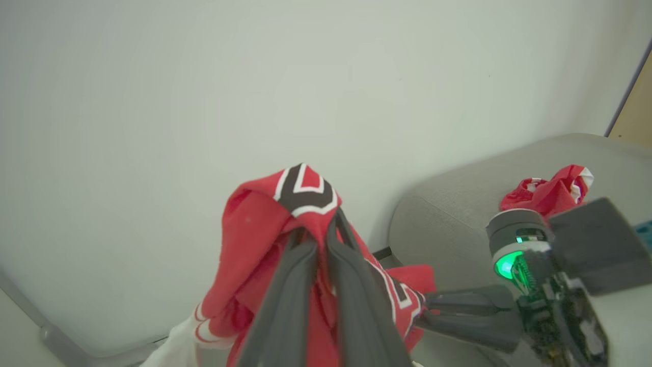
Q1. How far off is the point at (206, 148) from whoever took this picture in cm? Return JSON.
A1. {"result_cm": 45.7}

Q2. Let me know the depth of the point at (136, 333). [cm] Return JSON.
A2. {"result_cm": 55.7}

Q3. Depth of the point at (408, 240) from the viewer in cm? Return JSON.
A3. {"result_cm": 69.1}

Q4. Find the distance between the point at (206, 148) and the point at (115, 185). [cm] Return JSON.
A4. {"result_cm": 16.1}

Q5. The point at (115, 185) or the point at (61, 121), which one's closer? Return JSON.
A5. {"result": "point at (61, 121)"}

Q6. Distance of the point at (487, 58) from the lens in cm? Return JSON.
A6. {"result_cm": 67.5}

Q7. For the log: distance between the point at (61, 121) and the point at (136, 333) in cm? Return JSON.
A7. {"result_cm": 50.0}

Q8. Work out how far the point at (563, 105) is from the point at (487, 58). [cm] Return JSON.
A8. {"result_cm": 64.5}

